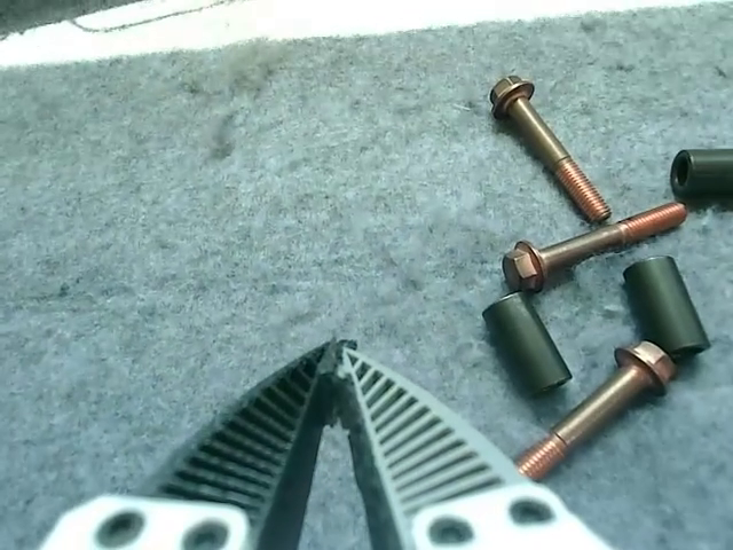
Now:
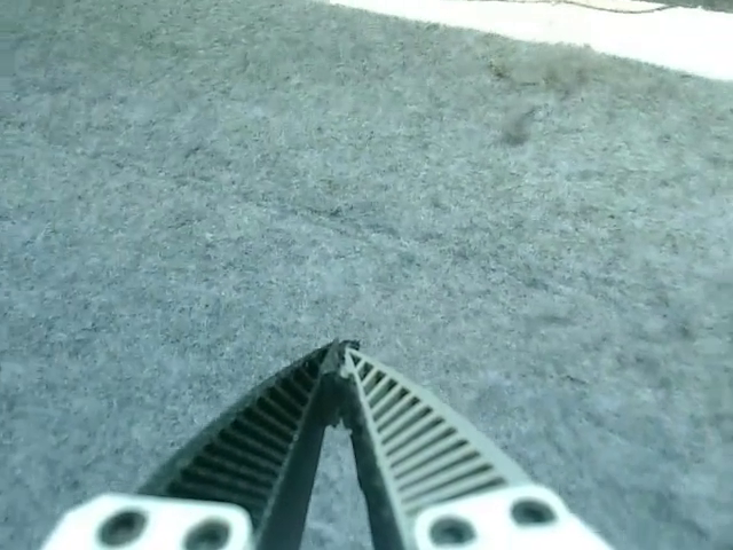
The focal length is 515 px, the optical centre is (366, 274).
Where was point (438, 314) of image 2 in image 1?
[191, 357]
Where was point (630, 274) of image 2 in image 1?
[356, 247]
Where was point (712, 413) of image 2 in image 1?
[453, 349]
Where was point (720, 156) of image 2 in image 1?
[405, 106]
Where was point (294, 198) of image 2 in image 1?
[15, 293]
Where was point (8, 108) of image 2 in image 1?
out of view
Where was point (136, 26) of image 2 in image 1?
out of view
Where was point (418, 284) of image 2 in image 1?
[165, 334]
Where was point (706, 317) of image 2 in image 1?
[427, 263]
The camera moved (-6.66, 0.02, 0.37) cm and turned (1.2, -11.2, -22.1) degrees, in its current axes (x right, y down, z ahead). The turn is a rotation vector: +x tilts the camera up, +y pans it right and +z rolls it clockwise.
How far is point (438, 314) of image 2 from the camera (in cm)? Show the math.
In image 1: (191, 357)
Lens distortion: small
Corrected for the turn = (191, 357) rotated by (-1.2, 11.2, 22.1) degrees = (276, 313)
Parallax in x = 276 − 438 = -162 px
Pixels from centre = 276 − 366 = -90 px
Depth = (focal length × move right − pixels from centre × move ahead) ÷ parallax = (515 × (-6.66) − (-90) × 0.37) ÷ (-162) = (-3429.9 − (-33.3)) ÷ (-162) = -3396.6 ÷ (-162) = 21.0 cm
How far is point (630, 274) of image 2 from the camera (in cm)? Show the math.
In image 1: (356, 247)
Lens distortion: small
Corrected for the turn = (356, 247) rotated by (-1.2, 11.2, 22.1) degrees = (464, 275)
Parallax in x = 464 − 630 = -166 px
Pixels from centre = 464 − 366 = 98 px
Depth = (focal length × move right − pixels from centre × move ahead) ÷ parallax = (515 × (-6.66) − 98 × 0.37) ÷ (-166) = (-3429.9 − 36.26) ÷ (-166) = -3466.16 ÷ (-166) = 20.9 cm
